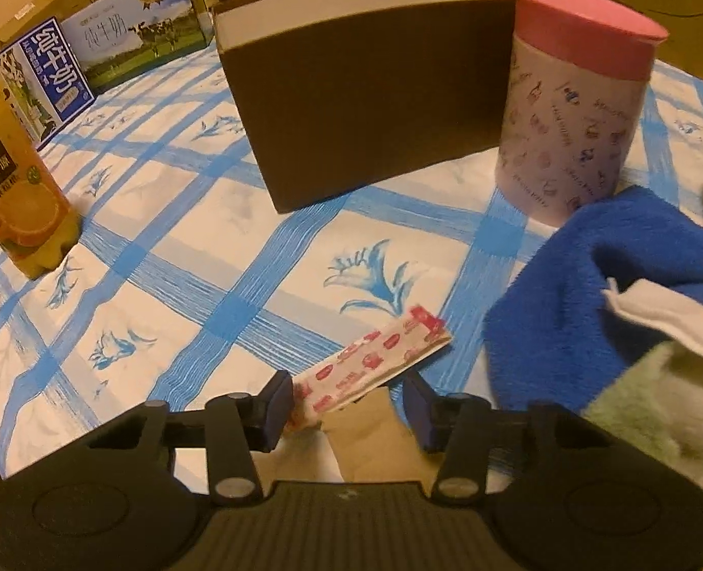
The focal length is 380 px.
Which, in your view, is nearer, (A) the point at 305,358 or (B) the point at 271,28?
(A) the point at 305,358

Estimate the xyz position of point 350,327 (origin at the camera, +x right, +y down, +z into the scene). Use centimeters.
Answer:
(0.0, 2.1, 19.2)

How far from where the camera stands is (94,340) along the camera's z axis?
0.211 m

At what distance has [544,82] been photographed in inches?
6.13

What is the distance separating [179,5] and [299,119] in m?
0.606

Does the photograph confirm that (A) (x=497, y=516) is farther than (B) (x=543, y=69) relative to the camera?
No

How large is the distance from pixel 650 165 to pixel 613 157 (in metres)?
0.120

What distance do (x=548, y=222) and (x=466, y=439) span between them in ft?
0.602

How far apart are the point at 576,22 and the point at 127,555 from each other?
220 mm

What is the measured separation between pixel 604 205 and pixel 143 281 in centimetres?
29.0

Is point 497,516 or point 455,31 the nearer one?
point 497,516

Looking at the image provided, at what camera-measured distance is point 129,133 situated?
40.5 centimetres

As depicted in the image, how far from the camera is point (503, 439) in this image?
83mm

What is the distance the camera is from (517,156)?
0.671 feet

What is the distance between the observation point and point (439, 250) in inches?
8.39

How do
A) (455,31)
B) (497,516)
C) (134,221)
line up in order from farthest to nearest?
(134,221) > (455,31) > (497,516)

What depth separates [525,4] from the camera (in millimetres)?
133

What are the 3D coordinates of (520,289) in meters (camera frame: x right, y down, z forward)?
(0.076, 0.002, 0.159)

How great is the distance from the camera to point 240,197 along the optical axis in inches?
10.58

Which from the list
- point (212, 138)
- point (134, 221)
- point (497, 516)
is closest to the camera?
point (497, 516)

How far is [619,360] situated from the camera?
101 mm

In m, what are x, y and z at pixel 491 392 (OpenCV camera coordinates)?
(0.064, 0.048, 0.160)

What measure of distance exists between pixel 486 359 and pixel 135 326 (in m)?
0.205
